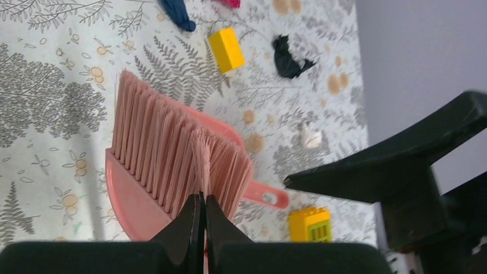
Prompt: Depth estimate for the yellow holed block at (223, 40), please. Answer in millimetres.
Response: 357 mm

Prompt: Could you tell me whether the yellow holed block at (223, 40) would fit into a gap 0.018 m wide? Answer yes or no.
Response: no

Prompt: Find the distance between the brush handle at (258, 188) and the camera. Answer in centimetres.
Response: 36 cm

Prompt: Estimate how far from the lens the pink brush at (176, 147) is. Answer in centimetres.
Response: 15 cm

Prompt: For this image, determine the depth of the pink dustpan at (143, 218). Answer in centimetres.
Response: 16 cm

